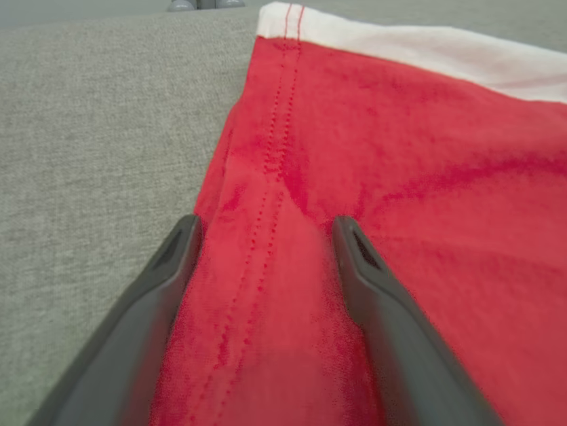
Camera distance of the point at (243, 72) (metres)? Roughly is fine.
Answer:
Approx. 0.14 meters
Quick one: the point at (46, 318) or the point at (140, 168), which is farther out from the camera?
Answer:
The point at (140, 168)
Give me the range from the camera to the point at (26, 100). (Unit: metres) Roughly is fine.
Answer:
Approx. 0.12 meters
Which lies at the greater depth: the point at (163, 280) or the point at (161, 211)?
Answer:
The point at (161, 211)
distance from camera to the point at (351, 241) (metres)? Roughly is fine.
Answer:
Approx. 0.09 meters
How much distance lies between the point at (163, 280) and the point at (46, 318), point to point (metres)? Roughly is fine.
Answer:
Approx. 0.03 meters
